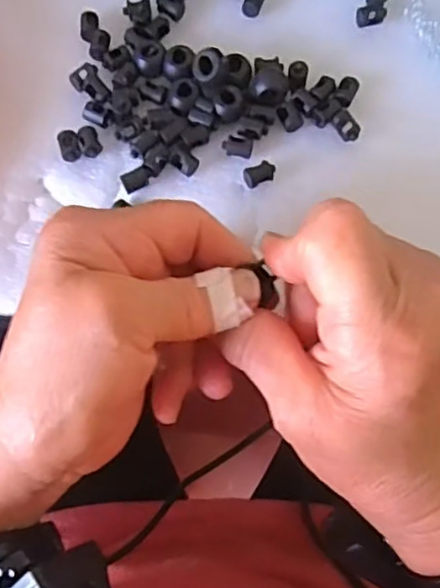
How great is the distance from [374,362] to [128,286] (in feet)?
0.267

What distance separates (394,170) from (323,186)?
37 mm

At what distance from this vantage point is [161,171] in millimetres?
309

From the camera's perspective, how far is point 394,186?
0.321m

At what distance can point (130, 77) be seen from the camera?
1.064 feet

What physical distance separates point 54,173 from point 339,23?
168mm

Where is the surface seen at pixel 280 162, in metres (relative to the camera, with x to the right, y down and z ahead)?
(0.029, -0.063, 0.315)

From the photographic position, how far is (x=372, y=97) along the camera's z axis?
1.079ft

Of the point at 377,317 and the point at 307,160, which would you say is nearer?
the point at 377,317

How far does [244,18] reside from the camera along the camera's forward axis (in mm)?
345

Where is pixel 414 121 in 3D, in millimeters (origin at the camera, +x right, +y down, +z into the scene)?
(96, -85, 326)

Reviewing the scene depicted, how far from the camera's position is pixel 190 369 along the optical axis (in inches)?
10.16

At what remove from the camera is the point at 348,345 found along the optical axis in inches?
7.77

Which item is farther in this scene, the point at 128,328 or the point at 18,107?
the point at 18,107

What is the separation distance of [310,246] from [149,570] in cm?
21.8

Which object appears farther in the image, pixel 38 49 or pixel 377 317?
pixel 38 49

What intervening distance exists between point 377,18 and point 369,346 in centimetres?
22.0

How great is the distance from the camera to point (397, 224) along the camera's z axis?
1.042 ft

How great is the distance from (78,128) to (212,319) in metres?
0.140

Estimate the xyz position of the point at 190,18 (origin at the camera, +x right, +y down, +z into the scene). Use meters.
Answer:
(-0.016, -0.144, 0.343)

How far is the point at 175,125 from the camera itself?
31.3 cm
